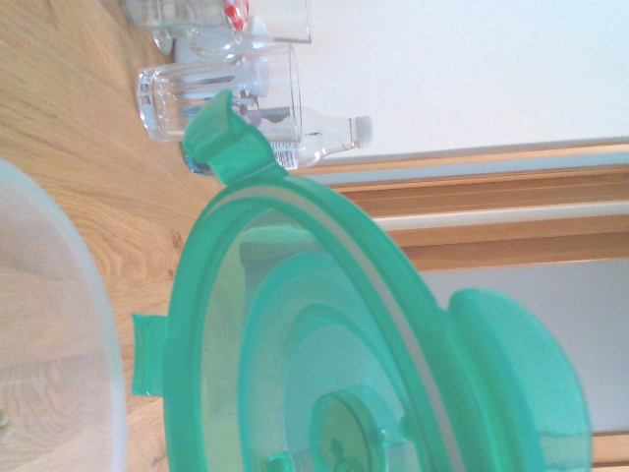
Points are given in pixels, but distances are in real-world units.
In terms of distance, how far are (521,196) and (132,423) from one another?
1521 mm

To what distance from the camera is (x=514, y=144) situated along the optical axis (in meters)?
1.03

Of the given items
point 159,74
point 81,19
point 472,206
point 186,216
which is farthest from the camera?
point 472,206

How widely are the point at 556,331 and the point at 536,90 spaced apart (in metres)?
1.25

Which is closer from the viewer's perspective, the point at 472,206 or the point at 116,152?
the point at 116,152

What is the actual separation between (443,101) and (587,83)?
0.21 m

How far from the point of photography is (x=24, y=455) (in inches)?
11.80

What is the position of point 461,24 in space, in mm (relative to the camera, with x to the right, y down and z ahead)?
(191, -272, 792)

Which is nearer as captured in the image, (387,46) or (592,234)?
(387,46)

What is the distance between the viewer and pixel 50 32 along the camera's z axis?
36.5cm

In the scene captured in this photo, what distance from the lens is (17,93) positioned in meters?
0.33

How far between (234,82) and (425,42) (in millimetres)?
390

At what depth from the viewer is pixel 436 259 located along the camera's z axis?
1.93 meters

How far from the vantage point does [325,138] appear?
2.067ft

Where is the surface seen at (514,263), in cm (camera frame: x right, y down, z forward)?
(63.1, 10.5, 190.6)

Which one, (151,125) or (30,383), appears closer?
(30,383)

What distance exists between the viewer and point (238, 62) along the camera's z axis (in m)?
0.52

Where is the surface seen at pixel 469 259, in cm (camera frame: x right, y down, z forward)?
(49.3, 9.4, 192.2)

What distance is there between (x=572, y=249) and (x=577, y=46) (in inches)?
47.26

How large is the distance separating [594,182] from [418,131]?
1002 mm

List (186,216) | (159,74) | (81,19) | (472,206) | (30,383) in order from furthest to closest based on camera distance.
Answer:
(472,206)
(186,216)
(159,74)
(81,19)
(30,383)

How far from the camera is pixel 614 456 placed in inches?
77.89

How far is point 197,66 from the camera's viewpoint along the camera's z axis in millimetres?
518
